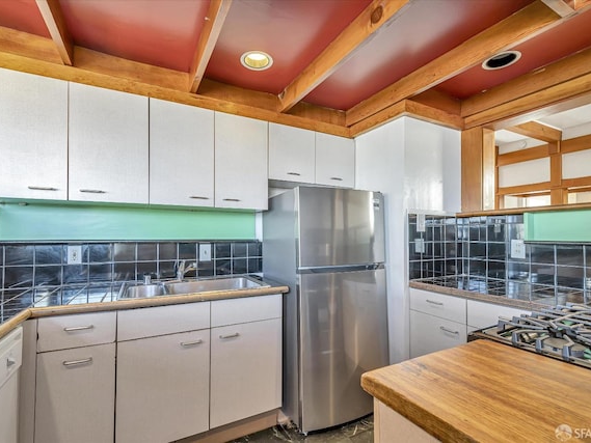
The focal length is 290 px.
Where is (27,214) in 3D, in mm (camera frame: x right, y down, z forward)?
(-1604, -44, 1722)

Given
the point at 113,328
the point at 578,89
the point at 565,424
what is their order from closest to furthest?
1. the point at 565,424
2. the point at 113,328
3. the point at 578,89

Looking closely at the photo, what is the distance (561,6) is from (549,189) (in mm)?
3438

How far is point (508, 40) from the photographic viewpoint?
4.71 feet

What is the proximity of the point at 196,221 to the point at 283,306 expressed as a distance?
910mm

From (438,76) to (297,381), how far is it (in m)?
2.07

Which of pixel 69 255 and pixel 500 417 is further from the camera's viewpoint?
pixel 69 255

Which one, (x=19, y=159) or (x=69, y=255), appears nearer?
(x=19, y=159)

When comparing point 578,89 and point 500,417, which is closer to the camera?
point 500,417

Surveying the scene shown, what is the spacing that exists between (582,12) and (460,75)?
0.73m

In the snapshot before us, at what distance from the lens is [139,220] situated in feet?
6.56

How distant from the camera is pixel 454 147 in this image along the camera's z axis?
2.37 metres

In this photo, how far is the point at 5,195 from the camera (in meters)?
1.46

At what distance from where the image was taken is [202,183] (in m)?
1.91

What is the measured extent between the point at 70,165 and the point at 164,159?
484 mm

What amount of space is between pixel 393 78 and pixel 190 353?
219cm

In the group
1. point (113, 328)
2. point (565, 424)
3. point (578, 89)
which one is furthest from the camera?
point (578, 89)

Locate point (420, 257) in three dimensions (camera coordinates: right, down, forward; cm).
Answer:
(93, 27, 217)

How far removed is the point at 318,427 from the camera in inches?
70.6

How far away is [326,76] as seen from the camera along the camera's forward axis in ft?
5.63

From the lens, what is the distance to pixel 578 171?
3.41m

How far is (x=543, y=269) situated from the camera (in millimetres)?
1918

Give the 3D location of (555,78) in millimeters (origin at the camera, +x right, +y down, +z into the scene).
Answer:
(1600, -884, 1803)
